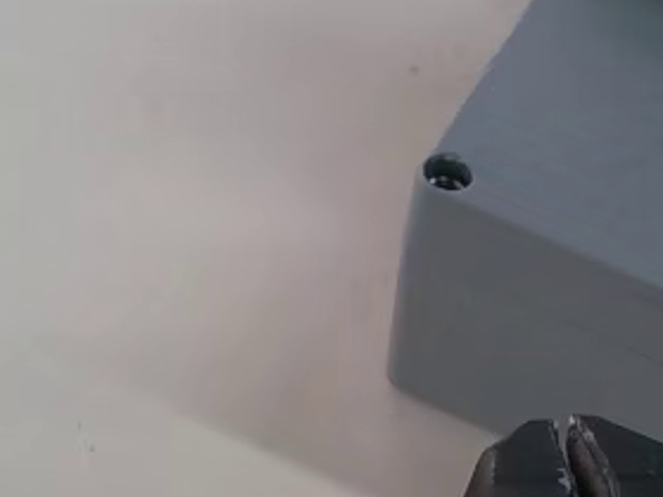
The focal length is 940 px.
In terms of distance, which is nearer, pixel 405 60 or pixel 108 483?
pixel 108 483

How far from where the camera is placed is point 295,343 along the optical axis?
189 millimetres

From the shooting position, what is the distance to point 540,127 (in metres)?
0.15

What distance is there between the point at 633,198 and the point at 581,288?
17 millimetres

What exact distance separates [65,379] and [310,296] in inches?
1.95

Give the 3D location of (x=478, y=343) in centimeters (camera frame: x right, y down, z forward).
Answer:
(2.5, 1.6, 16.0)

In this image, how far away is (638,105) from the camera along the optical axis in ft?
0.51

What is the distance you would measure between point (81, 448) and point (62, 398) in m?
0.01

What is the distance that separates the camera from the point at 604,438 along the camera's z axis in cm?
7.9

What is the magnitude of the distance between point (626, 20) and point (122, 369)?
114 mm

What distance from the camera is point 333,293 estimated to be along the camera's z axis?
0.646 feet

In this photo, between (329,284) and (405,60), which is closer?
(329,284)

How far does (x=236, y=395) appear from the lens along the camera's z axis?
0.18 metres

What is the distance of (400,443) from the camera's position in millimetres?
175

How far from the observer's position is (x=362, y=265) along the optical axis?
0.20 m

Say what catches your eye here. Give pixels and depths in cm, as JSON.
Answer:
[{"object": "box", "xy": [509, 307], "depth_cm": 14.9}]

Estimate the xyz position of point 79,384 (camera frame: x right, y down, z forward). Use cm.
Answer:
(-4.6, 2.6, 18.1)
